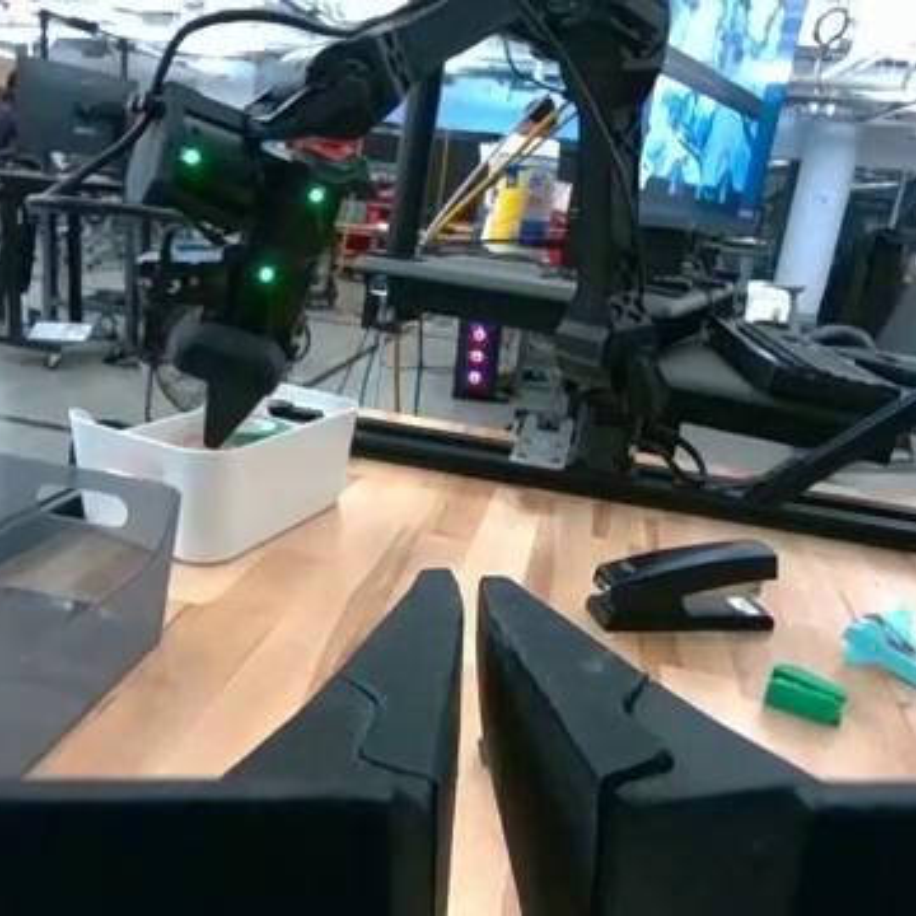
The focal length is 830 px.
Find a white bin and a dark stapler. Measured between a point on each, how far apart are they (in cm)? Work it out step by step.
White bin: at (265, 484), depth ≈ 60.0 cm
Dark stapler: at (667, 586), depth ≈ 52.6 cm
Difference in the image plane ≈ 27.6 cm
Depth difference = 60.0 - 52.6 = 7.4 cm
Total distance = √(difference in the image plane² + depth difference²) = √(27.6² + 7.4²) = 28.6 cm
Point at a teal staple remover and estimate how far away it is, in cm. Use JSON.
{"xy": [881, 645], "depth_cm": 51.8}
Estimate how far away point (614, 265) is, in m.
0.683
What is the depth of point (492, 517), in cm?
70.4
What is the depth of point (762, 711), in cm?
45.7
